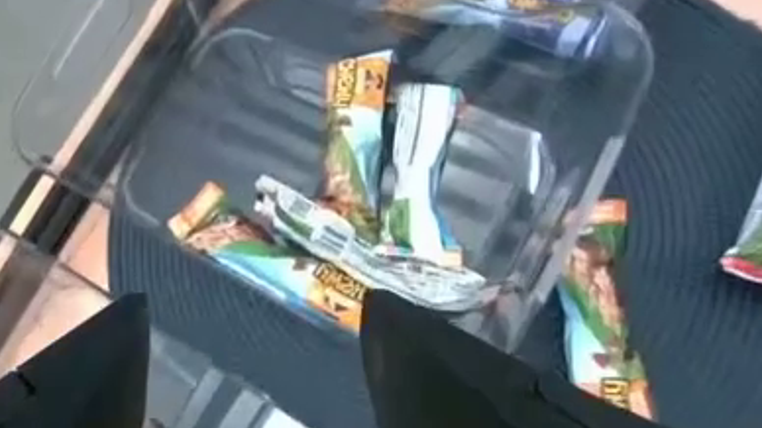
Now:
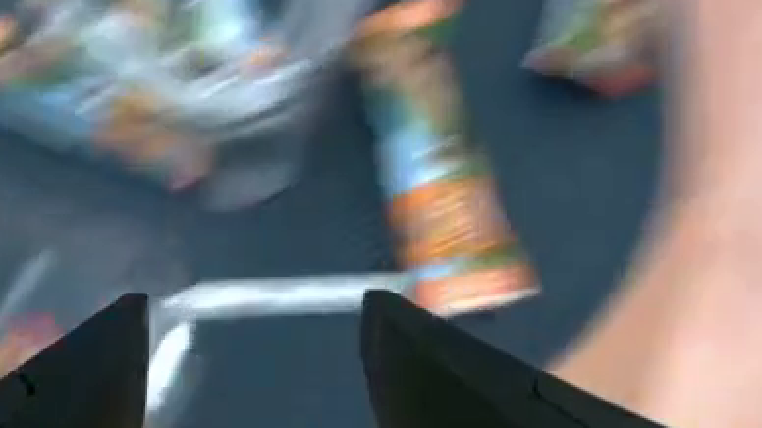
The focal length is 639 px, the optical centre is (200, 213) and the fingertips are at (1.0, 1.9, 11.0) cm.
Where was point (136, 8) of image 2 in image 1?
[336, 194]
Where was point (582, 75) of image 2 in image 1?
out of view
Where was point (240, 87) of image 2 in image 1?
[433, 284]
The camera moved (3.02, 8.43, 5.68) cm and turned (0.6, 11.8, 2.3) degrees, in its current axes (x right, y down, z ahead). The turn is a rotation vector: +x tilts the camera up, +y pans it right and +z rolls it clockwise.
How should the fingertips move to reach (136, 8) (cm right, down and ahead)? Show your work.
In image 1: (336, 194)
Lens distortion: small
Without the rotation = (336, 194) rotated by (-0.6, -11.8, -2.3) degrees = (202, 198)
Disparity in y = 198 − 8 = 190 px
Pixels from centre = 198 − 213 = -15 px
Depth = (focal length × move down − pixels from centre × move ahead) / disparity = (639 × 8.43 − (-15) × 5.68) / 190 = (5386.77 − (-85.2)) / 190 = 5471.97 / 190 = 28.8 cm
Right of the camera = (x − centre x) × depth / focal length = (136 − 200) × 28.8 / 639 = -2.9 cm
Down from the camera = (y − centre y) × depth / focal length = (8 − 213) × 28.8 / 639 = -9.2 cm
Offset = (right, down, depth) − fingertips = (-2.9, -9.2, 28.8) − (1.0, 1.9, 11.0) = (-3.9, -11.1, 17.8) cm
Would closing now pinch that exact spot? no
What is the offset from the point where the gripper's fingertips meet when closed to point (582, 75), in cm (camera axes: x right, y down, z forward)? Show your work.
In image 1: out of view, so can't triangulate
Depth by eye ≈ 27.2 cm
Right of the camera = (x − centre x) × depth / focal length = (582 − 200) × 27.2 / 639 = 16.3 cm
Down from the camera = (y − centre y) × depth / focal length = (75 − 213) × 27.2 / 639 = -5.9 cm
Offset = (right, down, depth) − fingertips = (16.3, -5.9, 27.2) − (1.0, 1.9, 11.0) = (15.3, -7.8, 16.2) cm
Would closing now pinch that exact spot? no
